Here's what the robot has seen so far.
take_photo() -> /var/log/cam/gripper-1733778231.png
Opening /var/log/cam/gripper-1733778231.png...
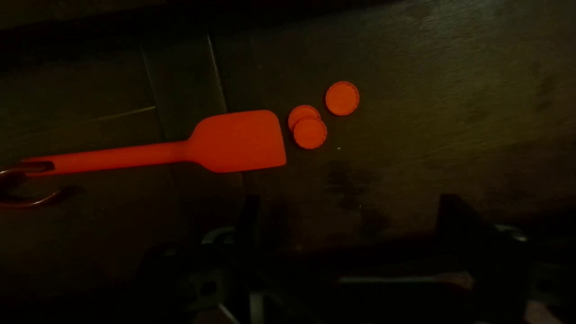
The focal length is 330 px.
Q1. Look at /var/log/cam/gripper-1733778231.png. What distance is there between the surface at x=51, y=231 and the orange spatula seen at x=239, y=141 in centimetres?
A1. 23.3

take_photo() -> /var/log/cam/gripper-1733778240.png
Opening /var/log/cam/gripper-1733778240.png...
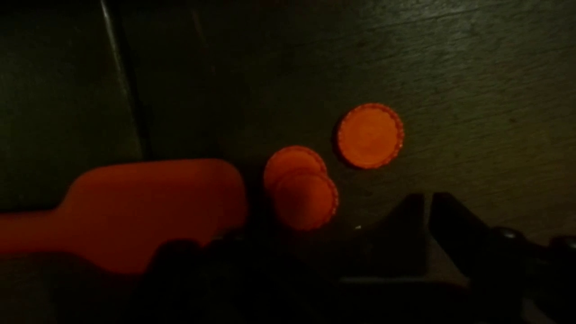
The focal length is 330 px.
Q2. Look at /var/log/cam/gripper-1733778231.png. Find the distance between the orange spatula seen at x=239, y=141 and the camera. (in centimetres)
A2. 31.7

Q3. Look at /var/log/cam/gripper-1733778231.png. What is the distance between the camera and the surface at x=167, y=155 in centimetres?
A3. 32.0

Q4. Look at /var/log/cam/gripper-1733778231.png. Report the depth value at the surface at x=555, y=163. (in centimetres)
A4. 33.2

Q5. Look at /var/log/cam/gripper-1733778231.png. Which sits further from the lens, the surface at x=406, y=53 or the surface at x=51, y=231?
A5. surface at x=51, y=231

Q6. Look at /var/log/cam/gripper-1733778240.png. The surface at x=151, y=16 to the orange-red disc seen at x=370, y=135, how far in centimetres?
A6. 11.3

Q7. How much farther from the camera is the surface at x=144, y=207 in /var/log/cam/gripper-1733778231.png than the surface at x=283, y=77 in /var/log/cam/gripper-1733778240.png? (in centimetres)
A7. 19.4

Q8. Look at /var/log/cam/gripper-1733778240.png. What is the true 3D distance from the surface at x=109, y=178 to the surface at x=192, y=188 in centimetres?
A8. 3.9

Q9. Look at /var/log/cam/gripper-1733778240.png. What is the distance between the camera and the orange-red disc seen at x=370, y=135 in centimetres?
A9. 15.6

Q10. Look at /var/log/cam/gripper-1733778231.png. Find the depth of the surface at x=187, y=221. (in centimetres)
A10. 35.2

